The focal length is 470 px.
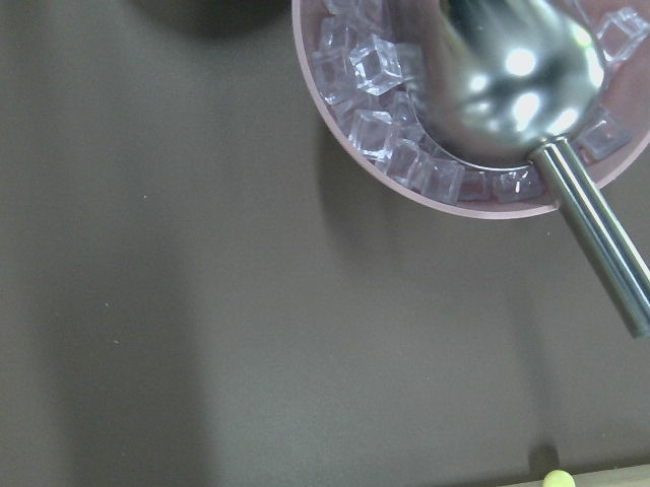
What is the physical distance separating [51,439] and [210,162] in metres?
0.21

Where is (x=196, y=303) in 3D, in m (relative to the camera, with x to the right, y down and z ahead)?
(-0.086, 0.041, 0.313)

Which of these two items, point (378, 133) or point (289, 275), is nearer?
point (378, 133)

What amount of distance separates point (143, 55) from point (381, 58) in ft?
0.53

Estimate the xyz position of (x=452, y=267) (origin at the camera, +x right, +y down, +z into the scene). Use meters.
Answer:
(0.088, 0.018, 0.326)

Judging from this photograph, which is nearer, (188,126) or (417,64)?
(417,64)

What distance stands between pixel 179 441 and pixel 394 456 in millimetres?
146

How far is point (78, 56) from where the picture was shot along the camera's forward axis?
307 millimetres

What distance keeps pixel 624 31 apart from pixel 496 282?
0.17 metres

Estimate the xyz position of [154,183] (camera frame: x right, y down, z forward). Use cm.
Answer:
(-11.3, -3.9, 31.1)

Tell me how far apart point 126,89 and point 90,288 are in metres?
0.13

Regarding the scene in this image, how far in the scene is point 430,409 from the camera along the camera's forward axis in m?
0.33

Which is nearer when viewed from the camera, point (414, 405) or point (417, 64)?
point (417, 64)

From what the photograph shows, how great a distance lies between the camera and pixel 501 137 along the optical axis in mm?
229

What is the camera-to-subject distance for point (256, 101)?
316 millimetres

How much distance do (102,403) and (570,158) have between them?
1.024 ft

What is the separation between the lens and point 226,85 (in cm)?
31.4

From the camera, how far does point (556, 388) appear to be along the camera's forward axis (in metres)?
0.33

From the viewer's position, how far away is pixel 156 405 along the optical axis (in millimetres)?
311

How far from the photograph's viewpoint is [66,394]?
0.31 m

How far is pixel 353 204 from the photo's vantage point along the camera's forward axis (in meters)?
0.32
